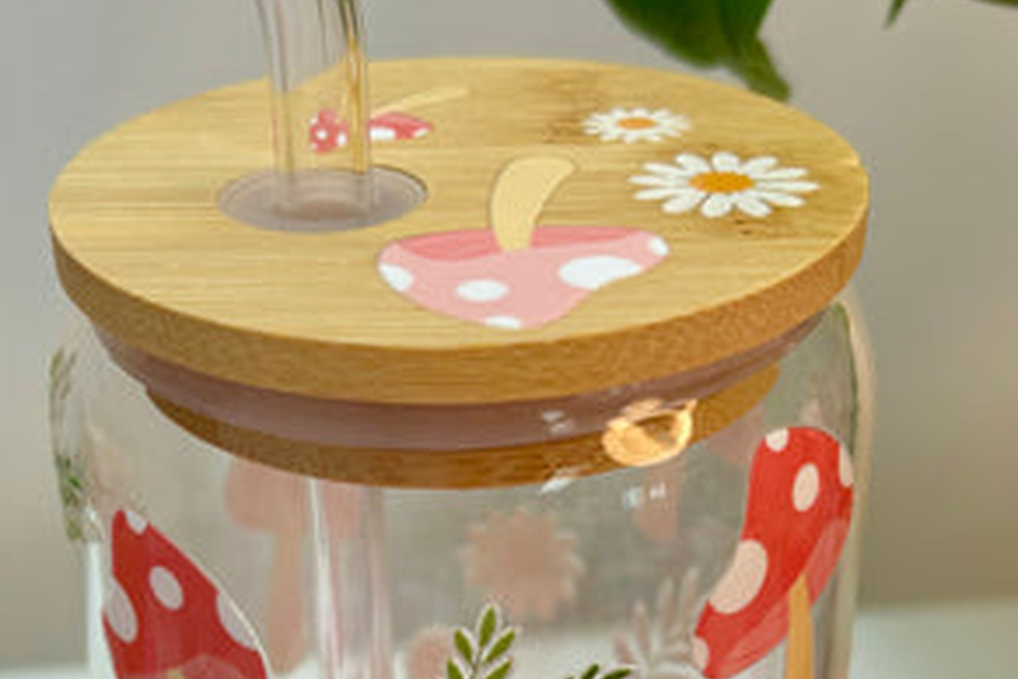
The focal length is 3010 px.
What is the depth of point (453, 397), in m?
0.260
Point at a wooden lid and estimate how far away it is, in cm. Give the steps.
Position in the image: (484, 250)
Opposite edges: (57, 264), (862, 215)
Span in pixels = √((862 − 57)² + (264 − 215)²) = 806 px
True span ≈ 7.4 cm
Depth = focal length × true span ÷ span in pixels = 3010 × 7.4 ÷ 806 = 27.6 cm
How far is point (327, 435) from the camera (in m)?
0.269
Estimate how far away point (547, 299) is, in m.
0.266
